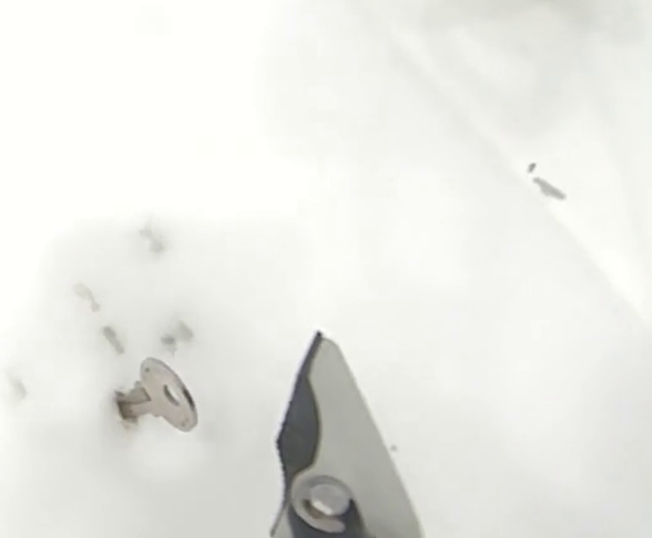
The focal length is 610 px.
**From where this photo was taken, how far away is the key near (155, 397)?**
About 15.0 centimetres.

**Has the spot at (19, 223) got more than 10 centimetres of space between it and the camera?**
Yes.

**Less than 7 centimetres between the lens and the spot at (434, 317)?**
No.

**Could you estimate how far the spot at (22, 227) is from the camera?**
About 16.1 centimetres.

**What is the distance between the spot at (573, 26) and the key near (155, 397), measured point to point?**
About 13.5 centimetres.

**How far off is the spot at (19, 223) from the spot at (434, 317)?**
About 11.3 centimetres.

**So how far away from us is the spot at (109, 83) in this picture?**
About 16.7 centimetres.

